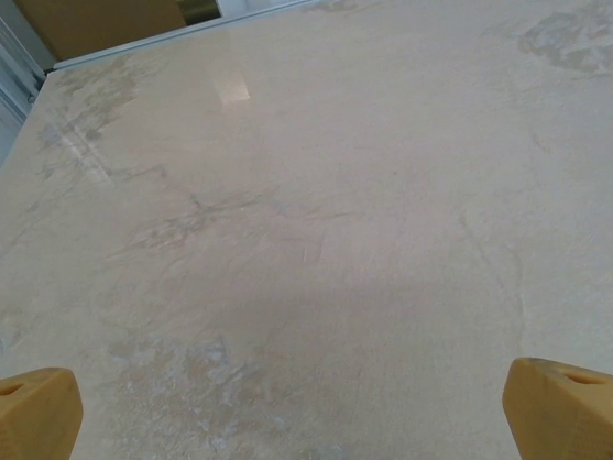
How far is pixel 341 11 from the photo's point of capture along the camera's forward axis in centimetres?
40.8

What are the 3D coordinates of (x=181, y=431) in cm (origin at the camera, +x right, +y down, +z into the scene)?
(-6.2, 10.0, 20.9)

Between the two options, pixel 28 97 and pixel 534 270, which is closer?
pixel 534 270

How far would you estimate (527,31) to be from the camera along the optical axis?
334 millimetres

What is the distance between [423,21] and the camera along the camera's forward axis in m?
0.37

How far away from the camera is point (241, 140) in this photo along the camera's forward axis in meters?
0.33

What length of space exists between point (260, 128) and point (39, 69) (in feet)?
1.12

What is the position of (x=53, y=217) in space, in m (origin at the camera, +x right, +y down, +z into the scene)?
(-0.197, -0.010, 0.322)

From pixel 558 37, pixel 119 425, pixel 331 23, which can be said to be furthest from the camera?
pixel 331 23

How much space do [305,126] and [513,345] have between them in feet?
0.66

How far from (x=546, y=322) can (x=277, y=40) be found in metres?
0.33

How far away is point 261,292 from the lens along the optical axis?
0.809ft

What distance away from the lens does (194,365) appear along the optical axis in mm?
228

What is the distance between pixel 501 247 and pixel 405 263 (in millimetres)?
51

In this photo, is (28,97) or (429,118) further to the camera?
(28,97)

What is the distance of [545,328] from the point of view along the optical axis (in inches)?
8.08

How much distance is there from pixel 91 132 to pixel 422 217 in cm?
30.3

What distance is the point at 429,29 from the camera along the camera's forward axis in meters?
0.36

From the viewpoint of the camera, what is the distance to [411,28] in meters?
0.37

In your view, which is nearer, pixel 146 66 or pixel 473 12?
pixel 473 12

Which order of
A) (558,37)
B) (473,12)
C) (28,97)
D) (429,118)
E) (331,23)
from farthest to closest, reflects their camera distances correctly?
(28,97), (331,23), (473,12), (558,37), (429,118)

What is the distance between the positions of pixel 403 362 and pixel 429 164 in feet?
0.42

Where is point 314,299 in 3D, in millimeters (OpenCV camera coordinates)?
(4, 38, 237)
